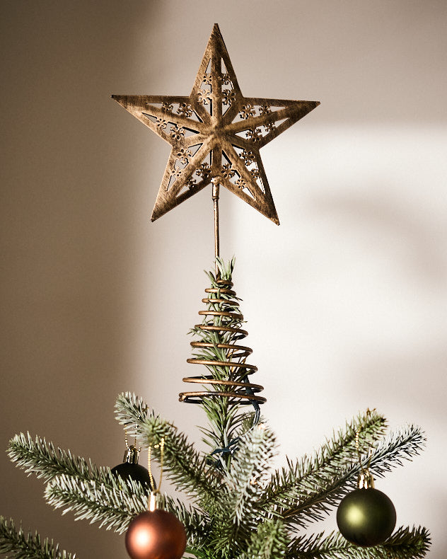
Work out how long the coiled wire spiral is.
Answer: 4.8 inches
Quick one: is the wooden textured star near (215, 133) under 4 inches wide?
Answer: Nope
Where along the depth axis is the coiled wire spiral, counting from the camera?
Answer: 32.4 inches
